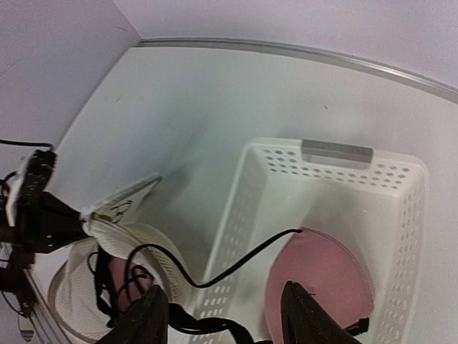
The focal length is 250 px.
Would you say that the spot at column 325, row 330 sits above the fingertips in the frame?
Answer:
no
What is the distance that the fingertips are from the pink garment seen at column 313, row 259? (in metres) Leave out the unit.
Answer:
0.194
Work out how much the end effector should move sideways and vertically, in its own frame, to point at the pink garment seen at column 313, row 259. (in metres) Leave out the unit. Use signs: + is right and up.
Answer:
[0.100, -0.112]
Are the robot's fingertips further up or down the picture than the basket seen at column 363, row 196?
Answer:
down
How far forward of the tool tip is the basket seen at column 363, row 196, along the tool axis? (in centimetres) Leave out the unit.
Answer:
17.6
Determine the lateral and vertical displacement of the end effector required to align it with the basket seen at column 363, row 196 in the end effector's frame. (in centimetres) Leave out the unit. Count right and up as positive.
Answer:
[17.8, -6.4]
